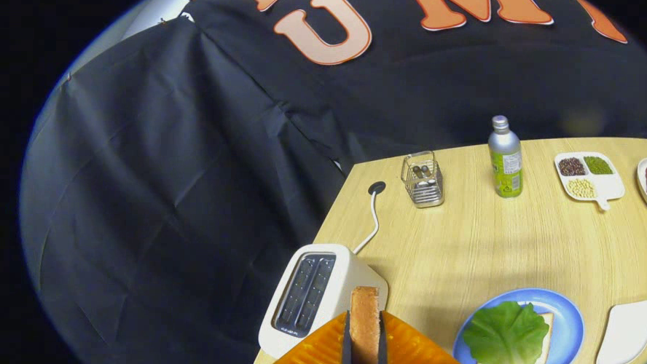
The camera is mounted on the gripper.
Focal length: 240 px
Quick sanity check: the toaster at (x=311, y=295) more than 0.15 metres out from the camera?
Yep.

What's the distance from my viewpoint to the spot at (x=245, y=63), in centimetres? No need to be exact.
88 centimetres, roughly.

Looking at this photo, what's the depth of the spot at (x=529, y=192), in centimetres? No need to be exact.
Looks like 36 centimetres.

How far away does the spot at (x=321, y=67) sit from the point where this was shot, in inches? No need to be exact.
Roughly 30 inches.

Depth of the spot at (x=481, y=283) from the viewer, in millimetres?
Roughly 298 millimetres from the viewpoint.

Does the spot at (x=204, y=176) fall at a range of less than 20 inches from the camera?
Nope.

